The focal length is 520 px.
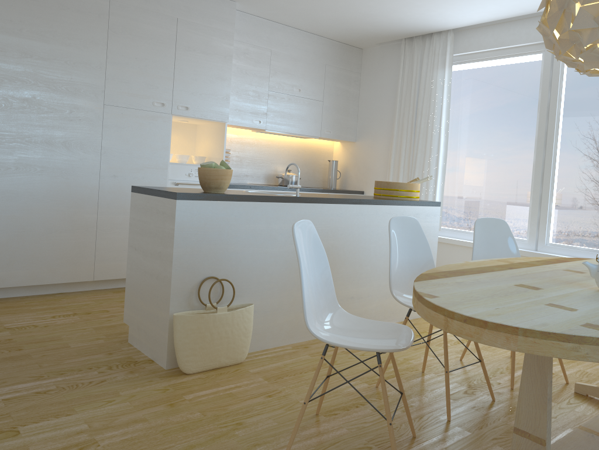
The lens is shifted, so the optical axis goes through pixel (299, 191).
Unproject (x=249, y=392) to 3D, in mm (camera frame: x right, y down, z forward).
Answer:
(-247, 988, 2561)

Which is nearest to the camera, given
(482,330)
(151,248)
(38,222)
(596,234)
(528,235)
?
(482,330)

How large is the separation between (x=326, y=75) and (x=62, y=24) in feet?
9.81

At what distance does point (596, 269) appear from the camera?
6.49 feet

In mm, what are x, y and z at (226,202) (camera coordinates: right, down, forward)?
(-417, 58, 2941)

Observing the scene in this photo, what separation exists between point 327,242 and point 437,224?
4.13 feet

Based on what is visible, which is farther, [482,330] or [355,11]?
[355,11]

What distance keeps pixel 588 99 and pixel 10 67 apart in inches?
184

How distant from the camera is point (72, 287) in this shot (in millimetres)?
4262

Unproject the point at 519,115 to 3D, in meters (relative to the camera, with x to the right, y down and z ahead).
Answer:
(2.11, -0.73, 4.97)

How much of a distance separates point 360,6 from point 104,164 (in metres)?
2.71

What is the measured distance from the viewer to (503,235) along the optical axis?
3372 mm

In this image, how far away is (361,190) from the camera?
6.36 meters

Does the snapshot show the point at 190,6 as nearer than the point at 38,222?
No

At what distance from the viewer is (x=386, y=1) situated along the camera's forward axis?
4.67 m

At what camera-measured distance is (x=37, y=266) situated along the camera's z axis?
13.1 feet

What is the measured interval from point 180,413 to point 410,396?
1157mm

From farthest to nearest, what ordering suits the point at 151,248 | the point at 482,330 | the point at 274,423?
the point at 151,248 → the point at 274,423 → the point at 482,330

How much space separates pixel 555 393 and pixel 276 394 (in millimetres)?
1536

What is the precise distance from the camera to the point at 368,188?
6.28 meters

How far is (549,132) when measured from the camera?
4.71m

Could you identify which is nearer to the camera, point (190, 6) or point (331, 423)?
point (331, 423)

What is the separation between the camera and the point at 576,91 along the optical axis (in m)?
4.58
